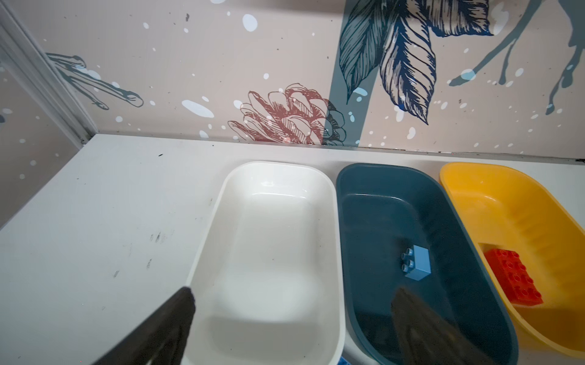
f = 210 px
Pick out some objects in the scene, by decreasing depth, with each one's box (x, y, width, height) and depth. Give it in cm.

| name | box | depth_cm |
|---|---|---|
| dark blue plastic bin | [336, 164, 182, 201] | 35.3 |
| white plastic bin | [184, 162, 161, 203] | 27.7 |
| red toy brick | [484, 249, 59, 57] | 27.1 |
| light blue toy brick | [401, 245, 30, 36] | 26.9 |

